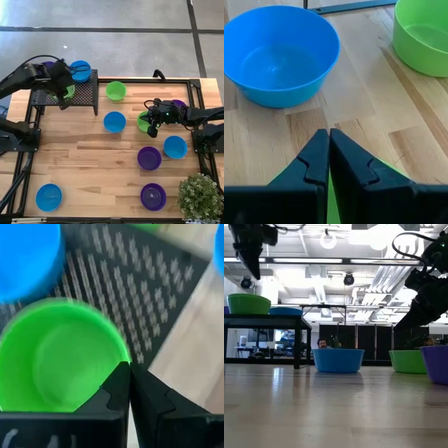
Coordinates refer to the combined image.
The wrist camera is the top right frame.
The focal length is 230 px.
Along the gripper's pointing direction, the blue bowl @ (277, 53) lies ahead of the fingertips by 7.0in.
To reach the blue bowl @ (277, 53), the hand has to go left.
